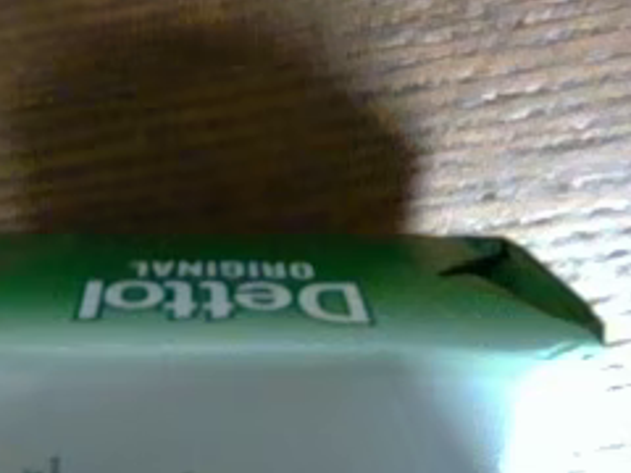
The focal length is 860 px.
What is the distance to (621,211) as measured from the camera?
0.09 meters

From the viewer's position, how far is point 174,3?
0.08 m

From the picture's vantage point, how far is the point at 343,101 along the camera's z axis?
85 mm

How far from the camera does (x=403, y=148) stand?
8.7 cm

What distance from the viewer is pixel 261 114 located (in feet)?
0.27

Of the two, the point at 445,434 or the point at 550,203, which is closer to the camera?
the point at 445,434

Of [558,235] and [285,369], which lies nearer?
[285,369]

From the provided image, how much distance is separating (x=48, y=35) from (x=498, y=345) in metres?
0.05

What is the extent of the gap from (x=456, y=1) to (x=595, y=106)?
0.058ft

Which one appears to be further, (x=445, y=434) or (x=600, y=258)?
(x=600, y=258)

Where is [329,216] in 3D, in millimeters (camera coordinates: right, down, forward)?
(1, -2, 89)

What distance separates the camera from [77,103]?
80 millimetres

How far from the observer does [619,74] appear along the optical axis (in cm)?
8.8

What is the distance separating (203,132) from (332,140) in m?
0.01

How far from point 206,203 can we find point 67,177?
1.4 centimetres

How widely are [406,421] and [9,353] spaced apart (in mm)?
27

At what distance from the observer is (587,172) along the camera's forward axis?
0.09 meters

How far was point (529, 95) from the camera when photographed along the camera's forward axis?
0.09 metres

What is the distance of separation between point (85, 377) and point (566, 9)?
0.189 ft

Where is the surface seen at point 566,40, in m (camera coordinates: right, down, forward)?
(0.023, -0.018, 0.086)

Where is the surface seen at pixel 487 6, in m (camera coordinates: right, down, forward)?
(0.015, -0.021, 0.084)
